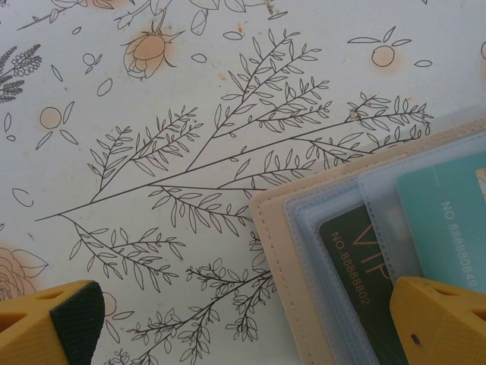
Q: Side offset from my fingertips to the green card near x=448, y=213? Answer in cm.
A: 6cm to the right
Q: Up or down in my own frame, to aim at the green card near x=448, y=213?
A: up
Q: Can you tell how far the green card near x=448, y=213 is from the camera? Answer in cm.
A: 9cm
